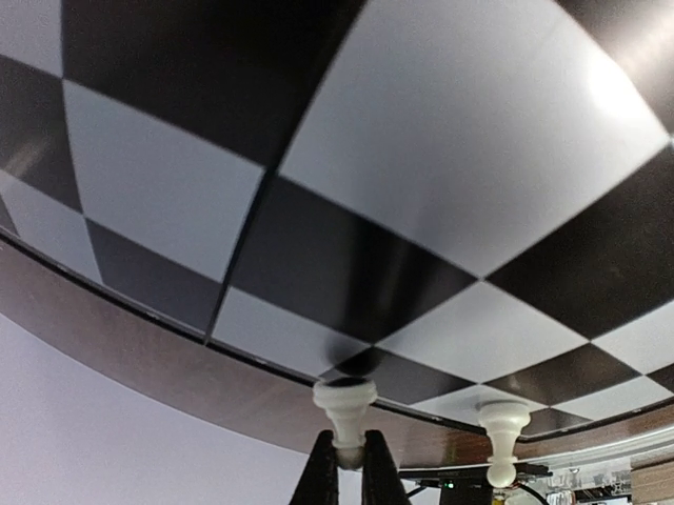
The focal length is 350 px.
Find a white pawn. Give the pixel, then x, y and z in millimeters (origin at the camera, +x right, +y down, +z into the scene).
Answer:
(347, 404), at (0, 34, 81)

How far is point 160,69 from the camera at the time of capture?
3.1 cm

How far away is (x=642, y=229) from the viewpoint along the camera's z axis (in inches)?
1.35

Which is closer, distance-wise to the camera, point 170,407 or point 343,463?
point 343,463

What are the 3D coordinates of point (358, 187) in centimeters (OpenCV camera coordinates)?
(0.1, -0.9, 4.0)

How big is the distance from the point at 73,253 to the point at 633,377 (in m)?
0.14

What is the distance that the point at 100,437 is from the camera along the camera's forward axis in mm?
330

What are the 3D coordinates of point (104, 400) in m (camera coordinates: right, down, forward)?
(-0.300, 0.171, 0.348)

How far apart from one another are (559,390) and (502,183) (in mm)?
72

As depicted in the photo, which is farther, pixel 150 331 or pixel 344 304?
pixel 150 331

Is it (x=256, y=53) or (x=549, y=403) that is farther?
(x=549, y=403)

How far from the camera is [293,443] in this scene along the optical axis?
35.1 cm

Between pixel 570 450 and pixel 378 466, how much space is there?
0.26 metres

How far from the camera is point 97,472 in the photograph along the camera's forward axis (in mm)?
310

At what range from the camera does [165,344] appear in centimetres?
16.0

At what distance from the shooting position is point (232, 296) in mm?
68

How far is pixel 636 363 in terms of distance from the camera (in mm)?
61

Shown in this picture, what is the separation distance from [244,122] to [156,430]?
458 millimetres
